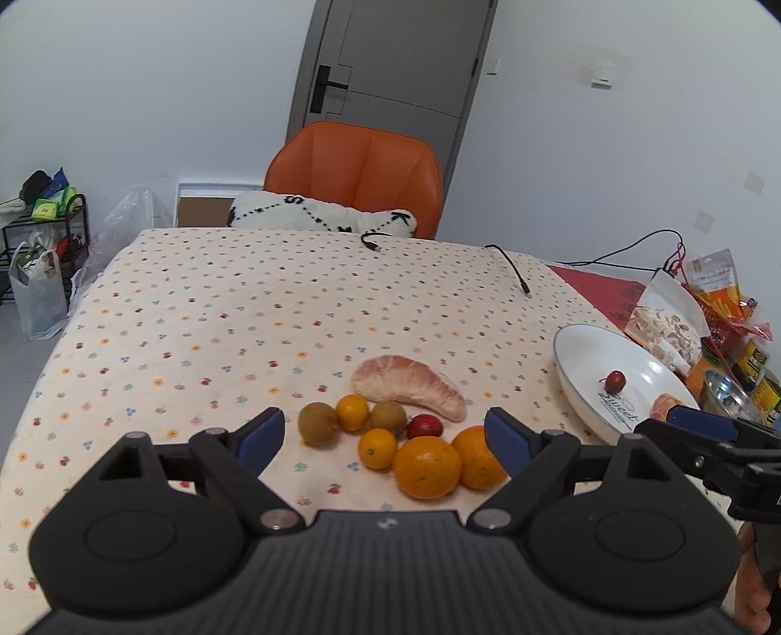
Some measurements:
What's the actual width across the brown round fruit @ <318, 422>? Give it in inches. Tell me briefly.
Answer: Probably around 0.9 in.
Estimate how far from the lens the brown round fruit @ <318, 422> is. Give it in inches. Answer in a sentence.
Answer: It's roughly 8.3 in from the lens.
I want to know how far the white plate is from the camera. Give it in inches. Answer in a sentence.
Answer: The depth is 14.3 in.
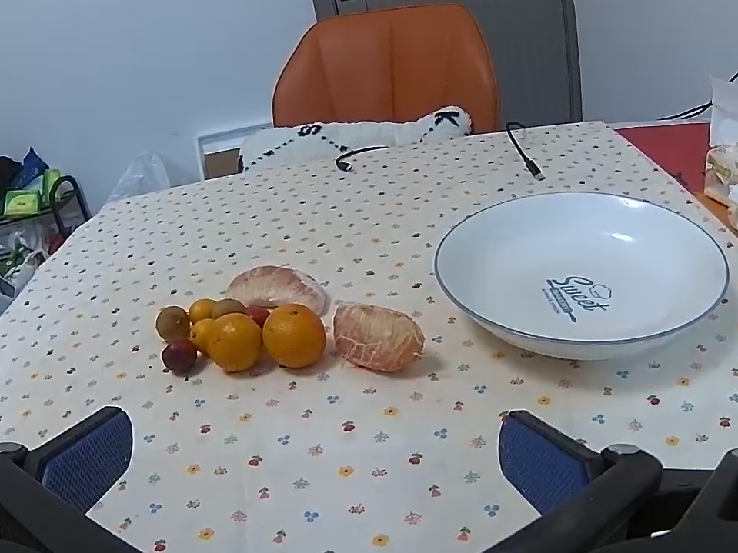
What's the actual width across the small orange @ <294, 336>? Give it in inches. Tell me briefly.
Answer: Probably around 1.6 in.
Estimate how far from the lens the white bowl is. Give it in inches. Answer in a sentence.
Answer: It's roughly 15.2 in from the lens.
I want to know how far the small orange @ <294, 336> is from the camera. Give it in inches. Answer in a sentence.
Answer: The depth is 14.0 in.
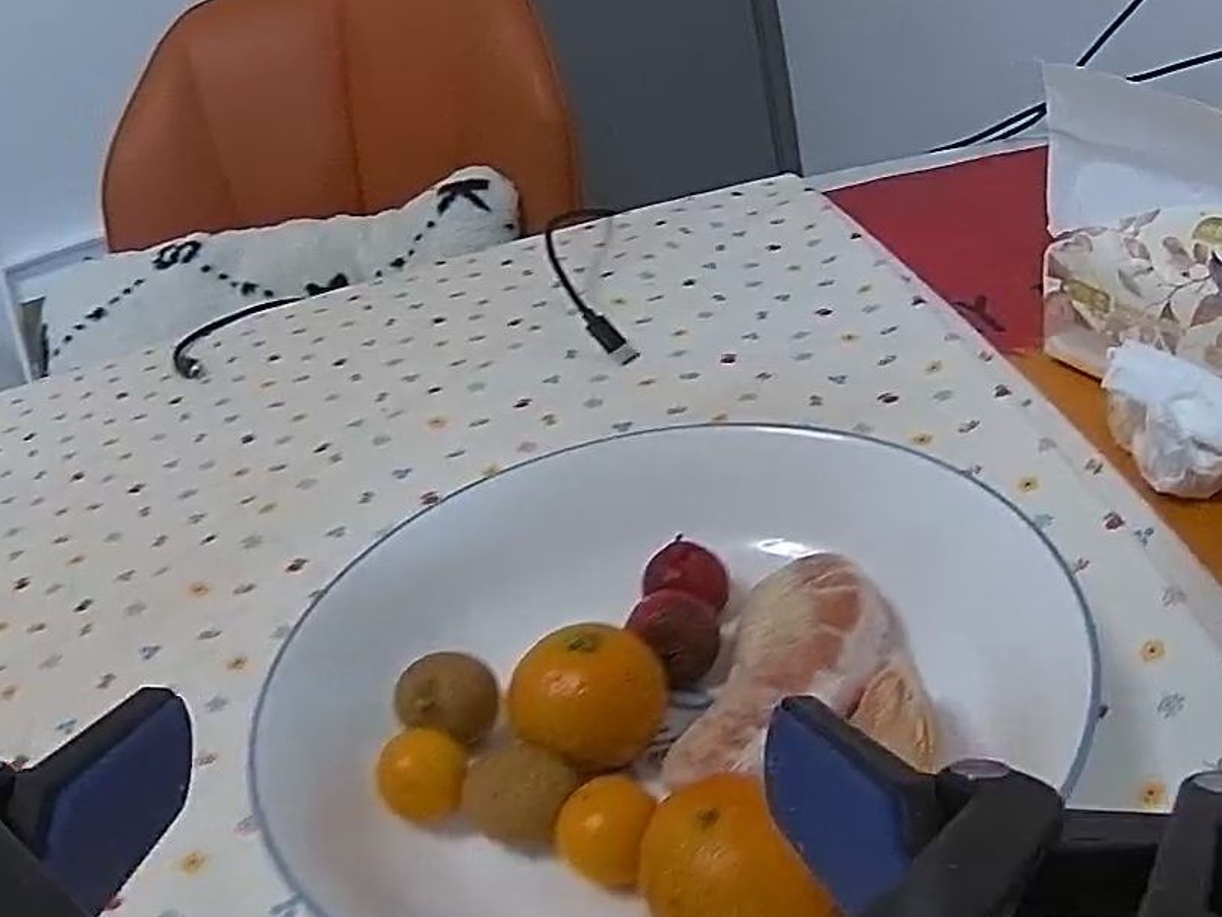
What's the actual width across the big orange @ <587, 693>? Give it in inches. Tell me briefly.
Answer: Probably around 1.4 in.
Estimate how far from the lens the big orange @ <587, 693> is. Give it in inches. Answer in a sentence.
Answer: It's roughly 10.3 in from the lens.
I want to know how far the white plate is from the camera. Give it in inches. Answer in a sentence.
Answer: The depth is 13.3 in.
